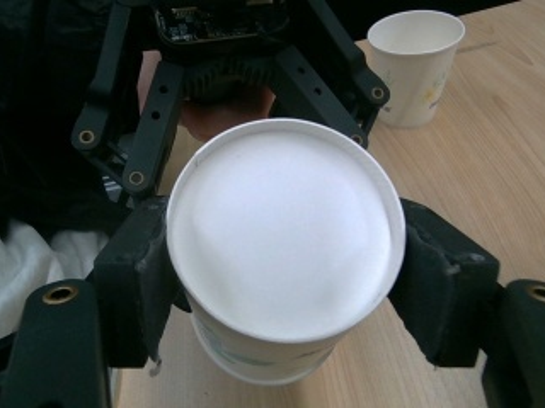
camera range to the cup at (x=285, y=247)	8.3 centimetres
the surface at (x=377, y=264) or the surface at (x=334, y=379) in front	the surface at (x=377, y=264)
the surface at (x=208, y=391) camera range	22.7 centimetres
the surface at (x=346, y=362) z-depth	22.7 centimetres
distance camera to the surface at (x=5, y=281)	24.0 centimetres
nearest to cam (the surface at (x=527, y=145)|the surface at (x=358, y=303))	the surface at (x=358, y=303)
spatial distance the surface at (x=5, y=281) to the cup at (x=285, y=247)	24.6 centimetres
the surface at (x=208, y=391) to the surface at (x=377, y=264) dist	18.8 centimetres
